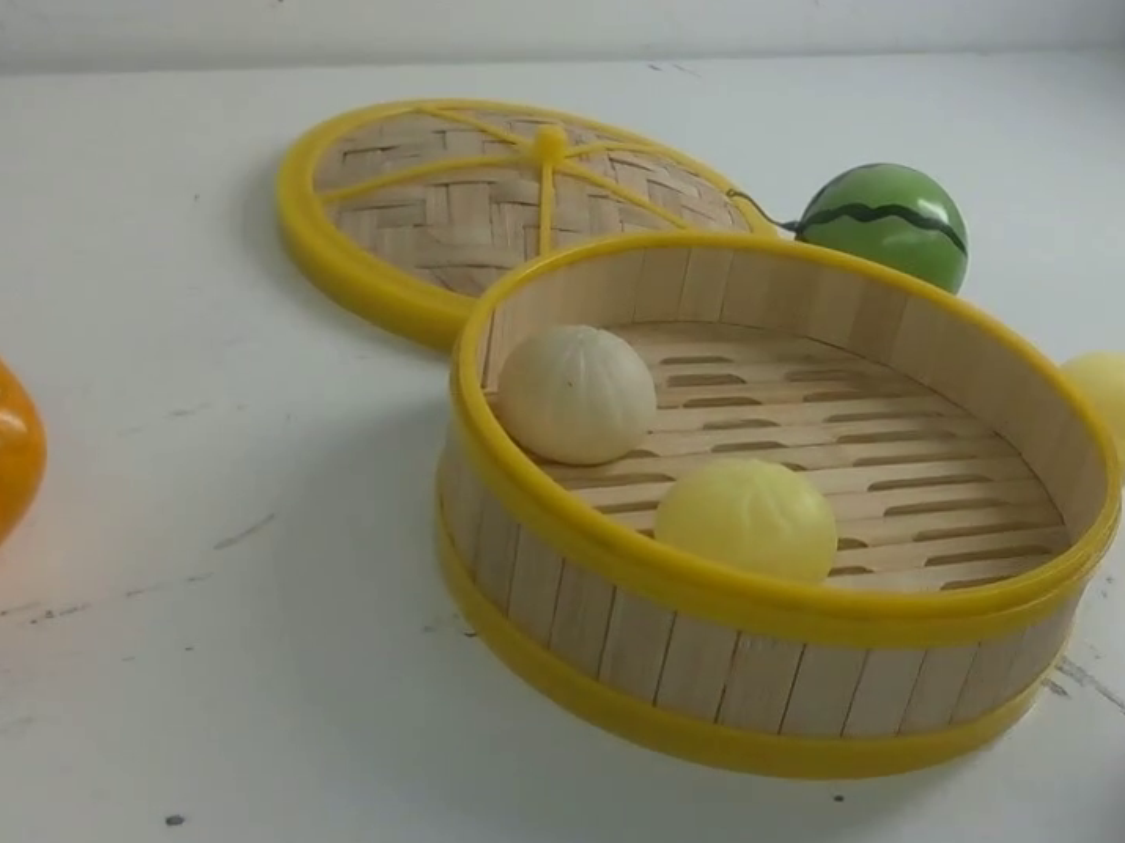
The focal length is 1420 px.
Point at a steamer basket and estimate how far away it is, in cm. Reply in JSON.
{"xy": [839, 373], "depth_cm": 53.5}
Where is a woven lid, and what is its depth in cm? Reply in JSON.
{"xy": [433, 187], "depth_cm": 57.8}
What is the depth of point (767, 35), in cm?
90.6
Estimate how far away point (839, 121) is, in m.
0.845
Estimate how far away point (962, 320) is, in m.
0.523
